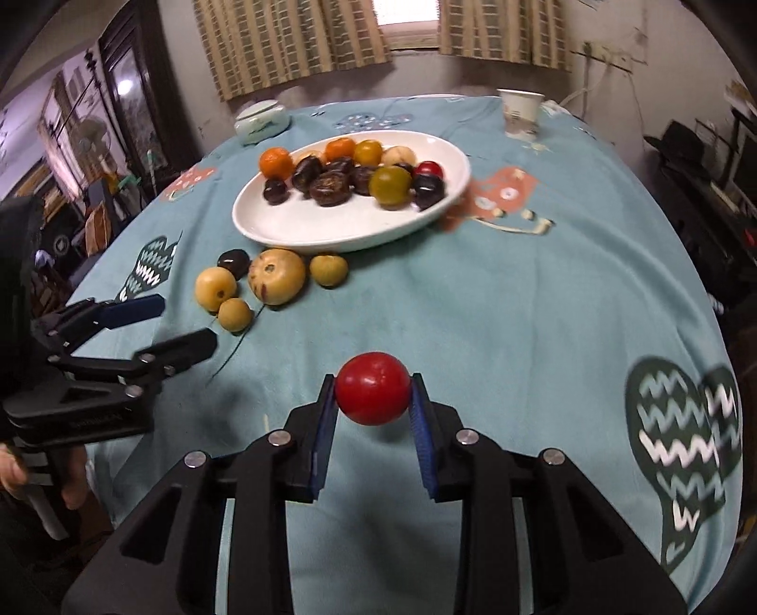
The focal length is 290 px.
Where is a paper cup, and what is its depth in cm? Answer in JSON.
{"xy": [521, 113], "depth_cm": 32.1}
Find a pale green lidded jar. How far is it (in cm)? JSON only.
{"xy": [261, 122], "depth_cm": 51.9}
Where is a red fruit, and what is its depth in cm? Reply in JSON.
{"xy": [373, 389], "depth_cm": 10.2}
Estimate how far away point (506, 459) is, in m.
0.065
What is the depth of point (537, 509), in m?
0.053
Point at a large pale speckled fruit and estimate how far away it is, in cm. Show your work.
Pixel: (277, 275)
Edge pixels: (260, 300), (293, 251)
Size in pixels = √((293 - 260)² + (300 - 251)²) = 59 px
Actual size ≈ 4.5 cm
Distance = focal length × actual size / size in pixels = 290 × 4.5 / 59 = 22.1 cm
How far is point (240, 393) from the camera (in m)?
0.174
